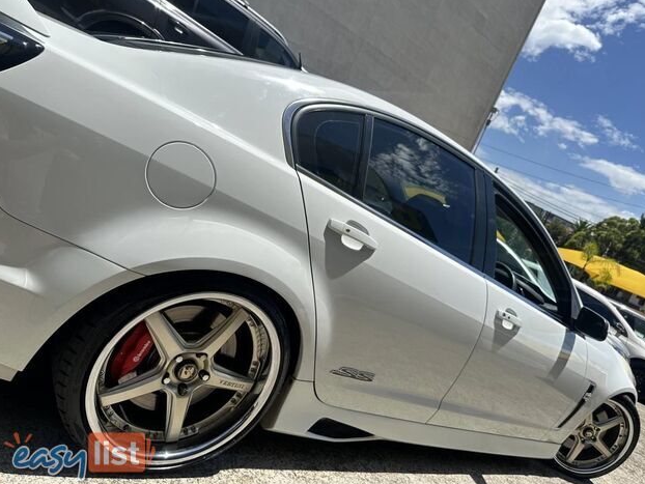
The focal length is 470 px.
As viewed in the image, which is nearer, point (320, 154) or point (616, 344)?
point (320, 154)

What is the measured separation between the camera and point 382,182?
192cm

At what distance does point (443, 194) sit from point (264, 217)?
0.98 m

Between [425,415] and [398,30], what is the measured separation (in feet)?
55.1

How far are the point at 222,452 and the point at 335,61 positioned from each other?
15.3 m

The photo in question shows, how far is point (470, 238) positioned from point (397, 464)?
1220 millimetres

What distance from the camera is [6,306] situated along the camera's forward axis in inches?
51.5

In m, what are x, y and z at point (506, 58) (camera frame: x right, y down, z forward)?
(8.01, -7.98, 20.30)

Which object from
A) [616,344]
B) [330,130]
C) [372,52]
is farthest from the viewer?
[372,52]

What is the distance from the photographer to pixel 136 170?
137 centimetres

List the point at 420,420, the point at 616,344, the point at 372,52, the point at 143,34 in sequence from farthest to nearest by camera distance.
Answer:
the point at 372,52
the point at 616,344
the point at 143,34
the point at 420,420

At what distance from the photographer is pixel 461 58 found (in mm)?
18864

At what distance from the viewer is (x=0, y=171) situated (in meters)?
1.24

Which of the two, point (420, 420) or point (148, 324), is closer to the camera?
point (148, 324)

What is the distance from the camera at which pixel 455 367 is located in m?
2.04

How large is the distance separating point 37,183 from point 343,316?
1063 millimetres

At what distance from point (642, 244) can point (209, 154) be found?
56.3 metres

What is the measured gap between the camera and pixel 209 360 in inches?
66.0

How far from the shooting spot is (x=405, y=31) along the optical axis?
660 inches

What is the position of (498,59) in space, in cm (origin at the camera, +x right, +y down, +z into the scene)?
(757, -785, 2009)

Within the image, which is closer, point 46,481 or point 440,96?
point 46,481

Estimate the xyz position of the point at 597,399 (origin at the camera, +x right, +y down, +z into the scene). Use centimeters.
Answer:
(165, 94, 277)

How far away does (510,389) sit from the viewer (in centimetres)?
227
